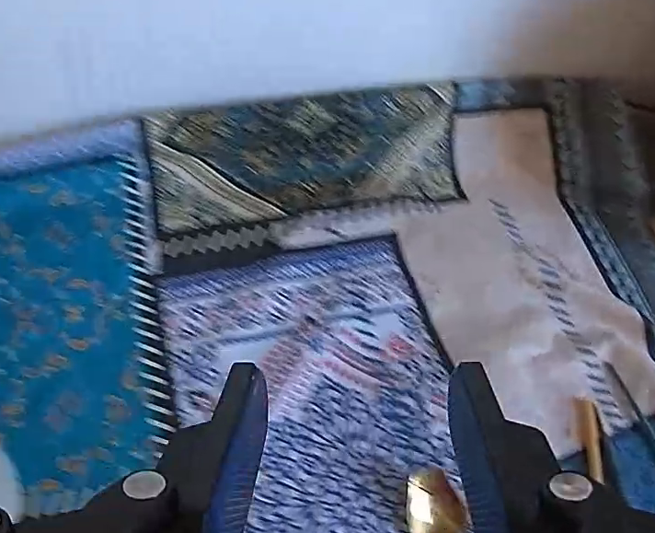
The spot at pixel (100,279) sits 357 millimeters from the camera.
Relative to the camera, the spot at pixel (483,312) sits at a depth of 379 millimeters.
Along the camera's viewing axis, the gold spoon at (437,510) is 282 millimeters out.
